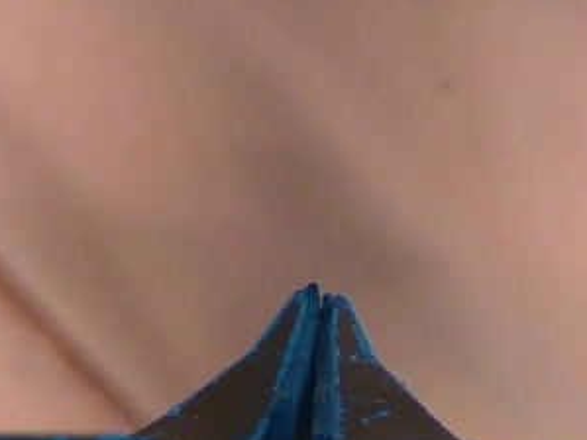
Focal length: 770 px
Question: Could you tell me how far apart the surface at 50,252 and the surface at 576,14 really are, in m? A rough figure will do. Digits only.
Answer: 0.13

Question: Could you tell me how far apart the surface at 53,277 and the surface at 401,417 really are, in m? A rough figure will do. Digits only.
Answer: 0.10

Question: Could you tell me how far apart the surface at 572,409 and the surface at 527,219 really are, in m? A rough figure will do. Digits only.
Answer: 0.07

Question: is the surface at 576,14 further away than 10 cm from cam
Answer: Yes.

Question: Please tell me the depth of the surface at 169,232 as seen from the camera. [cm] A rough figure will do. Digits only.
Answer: 17

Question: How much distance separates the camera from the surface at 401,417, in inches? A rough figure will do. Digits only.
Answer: 3

